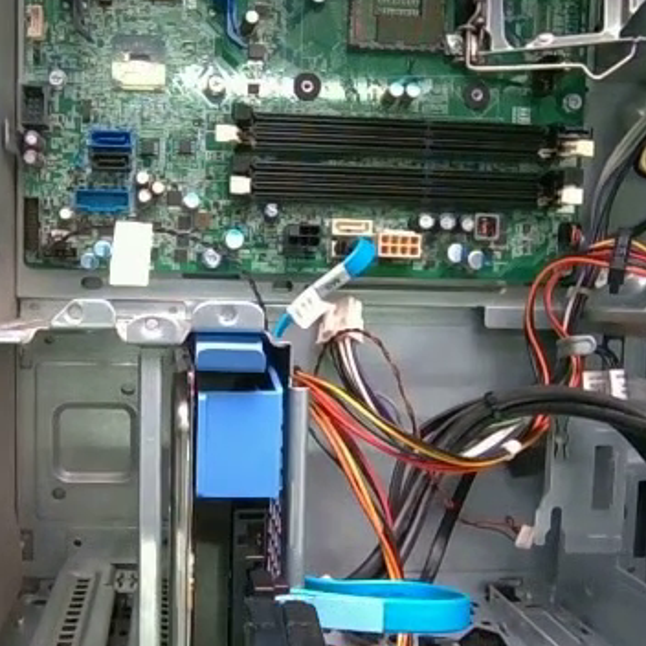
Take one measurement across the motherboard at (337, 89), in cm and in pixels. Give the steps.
Physical size ~ 24.7 cm
Endpoints: (21, 85), (587, 93)
Size in the image = sqrt((587 - 21)**2 + (93 - 85)**2) = 566 px
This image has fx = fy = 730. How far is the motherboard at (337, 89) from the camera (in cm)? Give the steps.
Distance from the camera = focal length * physical size / size in the image = 730 * 24.7 / 566 = 31.9 cm
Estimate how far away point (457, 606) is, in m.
0.186
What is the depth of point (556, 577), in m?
0.345
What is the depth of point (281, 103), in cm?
31.3
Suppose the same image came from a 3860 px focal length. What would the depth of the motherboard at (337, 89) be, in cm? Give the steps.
Distance from the camera = focal length * physical size / size in the image = 3860 * 24.7 / 566 = 168.4 cm
